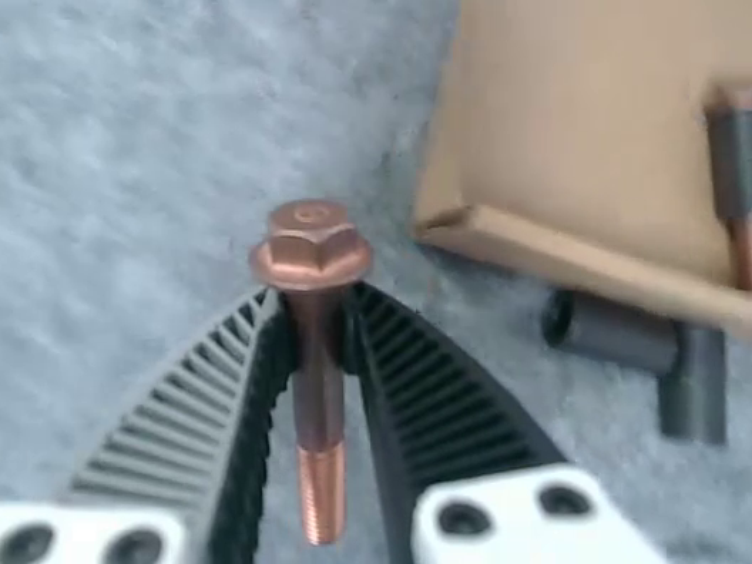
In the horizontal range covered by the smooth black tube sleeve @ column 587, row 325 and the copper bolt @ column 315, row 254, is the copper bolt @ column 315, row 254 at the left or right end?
Left.

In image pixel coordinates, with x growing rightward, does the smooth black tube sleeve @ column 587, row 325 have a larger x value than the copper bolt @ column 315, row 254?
Yes.

